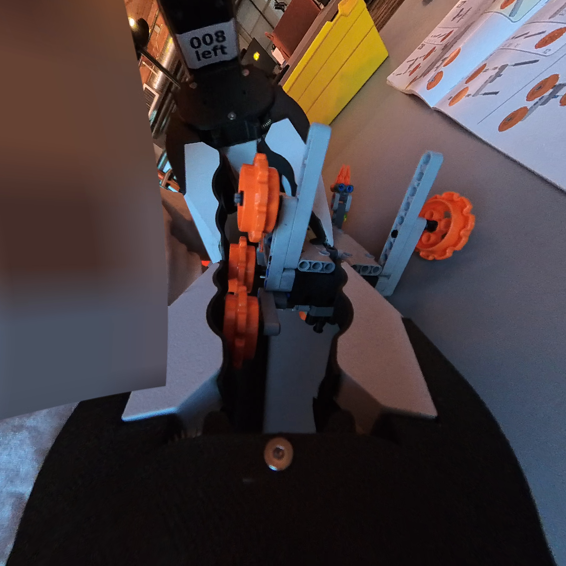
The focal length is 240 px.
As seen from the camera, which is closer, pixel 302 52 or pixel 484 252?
pixel 484 252

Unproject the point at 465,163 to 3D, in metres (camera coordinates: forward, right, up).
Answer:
(0.176, 0.131, 0.086)

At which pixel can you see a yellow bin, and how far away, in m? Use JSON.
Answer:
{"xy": [335, 65], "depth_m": 0.425}

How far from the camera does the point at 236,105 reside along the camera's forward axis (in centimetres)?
17.8

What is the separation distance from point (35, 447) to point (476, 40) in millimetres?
510

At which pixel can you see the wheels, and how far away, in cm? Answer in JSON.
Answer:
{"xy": [240, 323], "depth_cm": 10.3}

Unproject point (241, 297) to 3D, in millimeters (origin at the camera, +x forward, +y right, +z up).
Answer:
(109, -19, -7)

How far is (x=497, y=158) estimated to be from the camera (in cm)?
15.8

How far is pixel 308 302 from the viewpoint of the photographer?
145 mm

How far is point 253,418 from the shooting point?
0.203m

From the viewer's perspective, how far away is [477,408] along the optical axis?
0.062 metres

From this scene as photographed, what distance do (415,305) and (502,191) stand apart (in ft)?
0.272

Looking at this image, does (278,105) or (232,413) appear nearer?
(278,105)

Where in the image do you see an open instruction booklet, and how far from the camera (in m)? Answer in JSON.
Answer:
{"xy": [496, 65], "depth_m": 0.190}

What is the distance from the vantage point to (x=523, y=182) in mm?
137

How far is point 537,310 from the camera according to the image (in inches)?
4.15

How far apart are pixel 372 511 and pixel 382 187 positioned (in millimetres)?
254

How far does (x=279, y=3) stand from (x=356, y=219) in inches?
289.99

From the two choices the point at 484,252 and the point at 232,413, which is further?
the point at 232,413

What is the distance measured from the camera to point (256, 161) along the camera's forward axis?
0.108 meters
